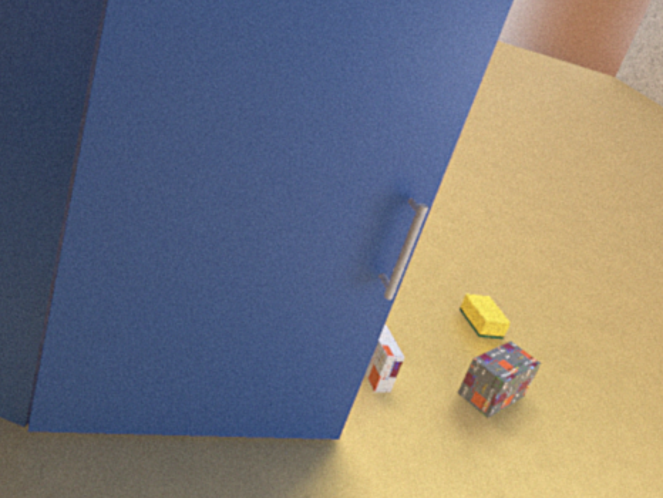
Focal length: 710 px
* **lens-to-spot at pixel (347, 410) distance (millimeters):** 974
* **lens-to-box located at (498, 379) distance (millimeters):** 1121
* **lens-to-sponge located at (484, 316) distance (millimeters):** 1351
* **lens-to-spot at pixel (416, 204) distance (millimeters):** 809
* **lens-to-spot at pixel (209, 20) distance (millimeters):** 655
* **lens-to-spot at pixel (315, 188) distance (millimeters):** 781
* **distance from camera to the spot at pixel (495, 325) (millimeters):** 1352
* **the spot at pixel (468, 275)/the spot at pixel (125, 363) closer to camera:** spot at pixel (125, 363)
